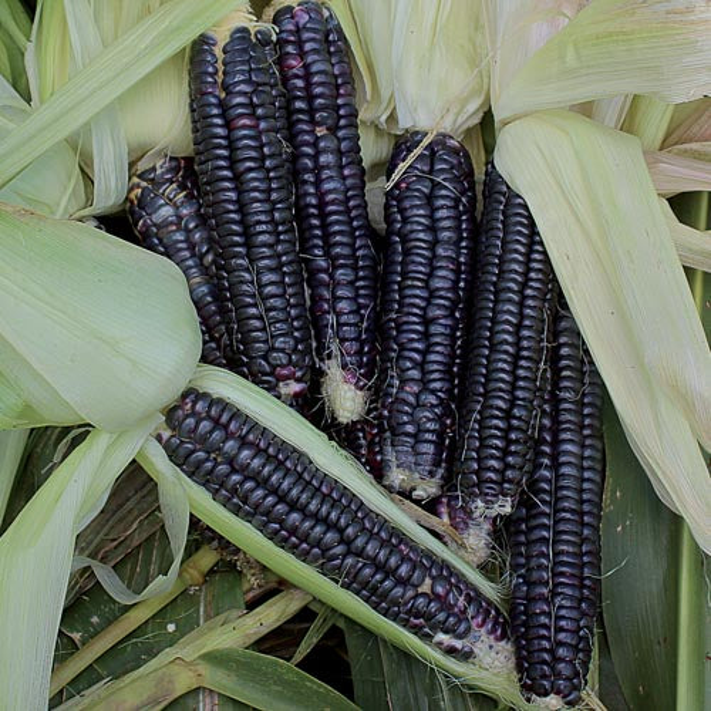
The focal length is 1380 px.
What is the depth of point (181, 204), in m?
0.641
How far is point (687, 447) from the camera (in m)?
0.605
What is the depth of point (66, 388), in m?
0.569
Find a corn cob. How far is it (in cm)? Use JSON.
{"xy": [250, 206], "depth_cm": 62.3}
